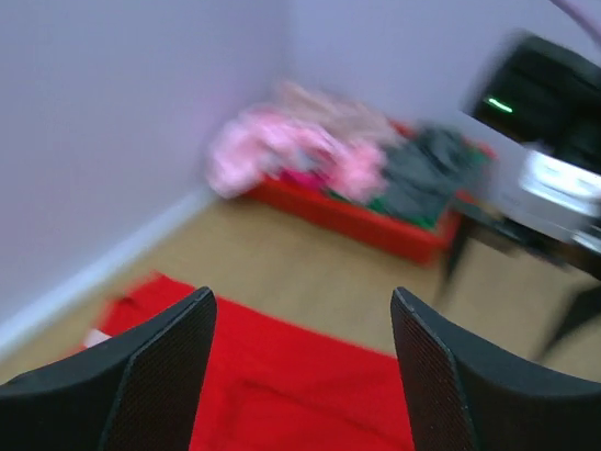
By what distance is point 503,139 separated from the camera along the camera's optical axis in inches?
29.22

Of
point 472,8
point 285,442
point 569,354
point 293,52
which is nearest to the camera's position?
point 285,442

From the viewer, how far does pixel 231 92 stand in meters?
0.866

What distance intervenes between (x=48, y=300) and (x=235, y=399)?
347 mm

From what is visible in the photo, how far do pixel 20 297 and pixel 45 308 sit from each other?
47mm

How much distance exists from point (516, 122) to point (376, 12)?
540 mm

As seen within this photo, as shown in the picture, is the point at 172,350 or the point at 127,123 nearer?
the point at 172,350

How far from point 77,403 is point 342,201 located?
0.626 metres

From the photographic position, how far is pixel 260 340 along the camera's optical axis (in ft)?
1.888

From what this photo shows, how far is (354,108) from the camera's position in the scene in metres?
0.837

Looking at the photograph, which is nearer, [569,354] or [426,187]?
[569,354]

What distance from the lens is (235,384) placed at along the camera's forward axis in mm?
530

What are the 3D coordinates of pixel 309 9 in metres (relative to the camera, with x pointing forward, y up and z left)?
(0.824, 0.407, -0.018)

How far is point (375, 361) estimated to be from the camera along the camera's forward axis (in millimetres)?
546

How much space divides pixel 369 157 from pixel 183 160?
35.3 centimetres

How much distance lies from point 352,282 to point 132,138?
0.427 m

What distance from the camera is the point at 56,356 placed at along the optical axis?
58.0 cm

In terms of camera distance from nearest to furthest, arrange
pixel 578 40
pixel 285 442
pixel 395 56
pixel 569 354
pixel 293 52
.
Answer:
pixel 285 442 < pixel 569 354 < pixel 578 40 < pixel 395 56 < pixel 293 52

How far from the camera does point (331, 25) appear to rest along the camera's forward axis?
2.682ft

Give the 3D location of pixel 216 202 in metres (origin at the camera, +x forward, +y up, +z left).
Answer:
(0.808, 0.042, 0.155)

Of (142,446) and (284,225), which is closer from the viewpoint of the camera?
(142,446)

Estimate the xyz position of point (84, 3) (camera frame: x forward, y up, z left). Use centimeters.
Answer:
(57.8, 28.8, 28.0)

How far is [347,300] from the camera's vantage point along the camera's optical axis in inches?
24.57
